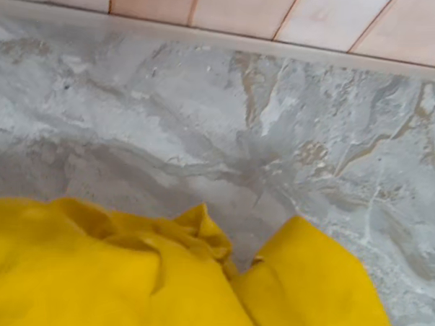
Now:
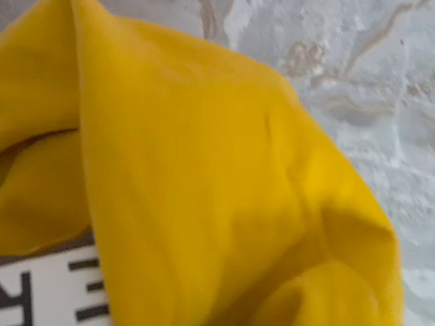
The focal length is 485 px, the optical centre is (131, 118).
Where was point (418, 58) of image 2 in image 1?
[388, 173]
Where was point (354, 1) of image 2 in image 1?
[352, 123]
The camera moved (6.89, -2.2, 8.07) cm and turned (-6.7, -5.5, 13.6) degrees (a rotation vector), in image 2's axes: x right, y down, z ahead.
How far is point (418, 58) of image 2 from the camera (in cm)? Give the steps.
In image 1: (388, 173)
Lens distortion: small
With the camera's turn undone = (388, 173) rotated by (6.7, 5.5, -13.6) degrees = (450, 47)
Shift in x = 450 - 418 = 32 px
Pixels from centre = 450 - 131 = 319 px
Depth = (focal length × move right - pixels from centre × move ahead) / shift = (485 × 6.89 - 319 × 8.07) / 32 = (3341.65 - 2574.33) / 32 = 767.32 / 32 = 24.0 cm
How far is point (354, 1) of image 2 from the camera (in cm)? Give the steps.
In image 1: (352, 123)
Lens distortion: small, but non-square pixels can throw off triangulation
Depth ≈ 25.2 cm
